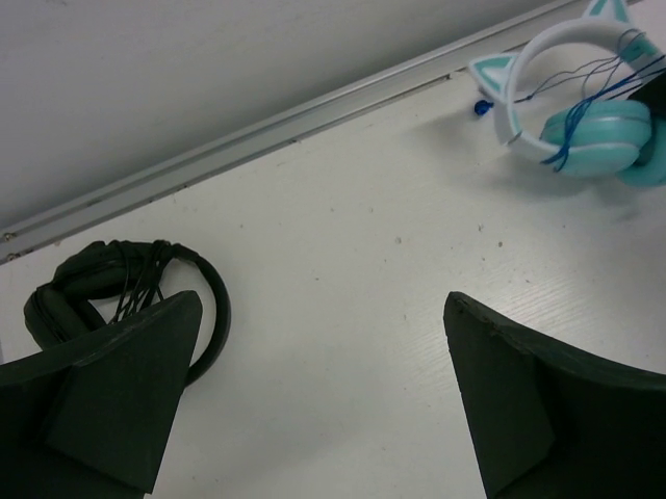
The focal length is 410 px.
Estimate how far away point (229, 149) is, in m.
0.51
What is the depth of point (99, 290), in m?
0.39
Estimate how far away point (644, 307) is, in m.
0.40
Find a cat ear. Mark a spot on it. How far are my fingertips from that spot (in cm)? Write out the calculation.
Where the fingertips would meet: at (319, 300), depth ~ 14.9 cm
Cat ear: at (489, 70), depth ~ 35.8 cm
Ahead = object depth - fingertip depth = 35.8 - 14.9 = 20.9 cm
Right of the fingertips ~ 14.2 cm
Down from the fingertips ~ -18.1 cm
Total distance = sqrt(ahead**2 + right**2 + down**2) = sqrt(20.9**2 + 14.2**2 + (-18.1)**2) = 31.1 cm
